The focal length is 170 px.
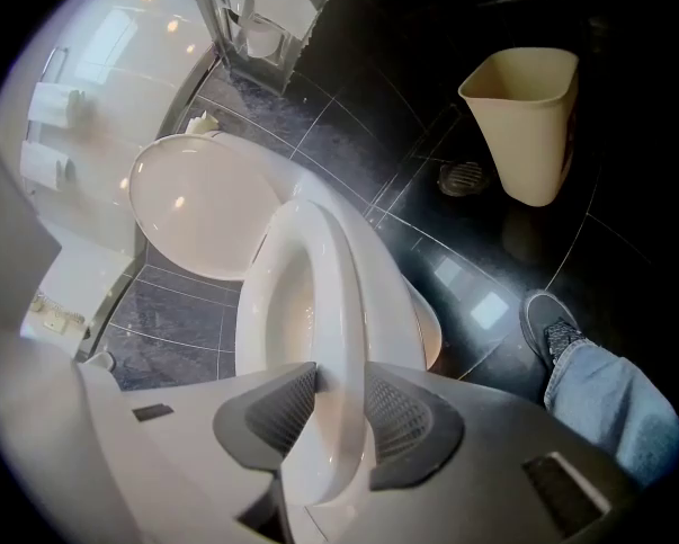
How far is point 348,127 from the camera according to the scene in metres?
0.534

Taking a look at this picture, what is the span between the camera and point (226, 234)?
38.7cm

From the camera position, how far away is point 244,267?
43.3 centimetres

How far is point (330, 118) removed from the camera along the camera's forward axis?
0.496 metres

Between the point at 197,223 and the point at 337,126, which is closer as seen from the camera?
the point at 197,223

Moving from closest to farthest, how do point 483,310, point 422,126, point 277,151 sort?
point 483,310, point 277,151, point 422,126

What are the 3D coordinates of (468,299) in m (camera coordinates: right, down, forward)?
(0.335, 0.068, 0.375)

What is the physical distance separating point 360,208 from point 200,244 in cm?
64.7

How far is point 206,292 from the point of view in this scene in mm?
657

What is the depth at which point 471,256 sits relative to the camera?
15.72 inches

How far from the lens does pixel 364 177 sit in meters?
0.680

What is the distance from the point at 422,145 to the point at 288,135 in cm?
57.8

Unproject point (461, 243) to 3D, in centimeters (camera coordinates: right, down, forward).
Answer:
(35.2, -8.4, 43.0)

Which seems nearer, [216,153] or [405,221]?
[216,153]

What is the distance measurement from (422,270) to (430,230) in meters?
0.142

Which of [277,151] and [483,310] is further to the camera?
[277,151]

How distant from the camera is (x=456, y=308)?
0.394 metres

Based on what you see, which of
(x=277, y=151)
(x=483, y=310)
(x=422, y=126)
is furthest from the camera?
(x=422, y=126)

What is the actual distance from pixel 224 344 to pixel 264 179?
0.582 metres

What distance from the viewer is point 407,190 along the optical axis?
639mm

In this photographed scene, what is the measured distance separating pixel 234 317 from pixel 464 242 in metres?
0.900

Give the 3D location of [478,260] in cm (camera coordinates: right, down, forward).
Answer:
(37.0, -3.2, 38.1)

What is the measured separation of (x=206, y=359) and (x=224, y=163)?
59.1cm
